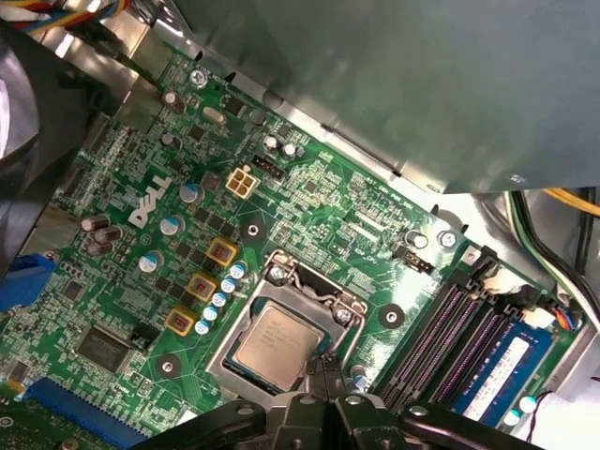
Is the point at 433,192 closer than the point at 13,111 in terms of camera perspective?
No

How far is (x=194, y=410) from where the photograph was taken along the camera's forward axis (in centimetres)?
17.3

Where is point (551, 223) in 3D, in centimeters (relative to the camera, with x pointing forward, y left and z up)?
(18.1, -12.4, 0.3)

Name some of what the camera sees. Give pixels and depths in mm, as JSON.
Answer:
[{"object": "green motherboard", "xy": [310, 202], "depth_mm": 168}, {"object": "cpu", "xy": [276, 339], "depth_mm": 166}, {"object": "blue stick", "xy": [502, 370], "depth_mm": 168}]

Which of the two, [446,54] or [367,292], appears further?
[367,292]

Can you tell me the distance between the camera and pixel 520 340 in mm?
157

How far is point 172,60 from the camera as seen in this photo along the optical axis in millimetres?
163

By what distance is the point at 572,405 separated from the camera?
0.607 feet

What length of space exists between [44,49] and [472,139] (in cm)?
10.9

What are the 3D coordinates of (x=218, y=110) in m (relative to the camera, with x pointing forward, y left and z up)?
(0.165, 0.036, 0.053)

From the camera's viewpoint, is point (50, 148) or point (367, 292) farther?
point (367, 292)

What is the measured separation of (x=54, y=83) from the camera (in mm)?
96

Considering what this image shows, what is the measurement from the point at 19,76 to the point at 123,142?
0.07 meters

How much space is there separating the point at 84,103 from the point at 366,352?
148 mm

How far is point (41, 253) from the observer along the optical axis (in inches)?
6.47

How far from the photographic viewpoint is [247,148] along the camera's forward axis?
0.544ft

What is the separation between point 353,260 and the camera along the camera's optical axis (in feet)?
0.56

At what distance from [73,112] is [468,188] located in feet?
0.43
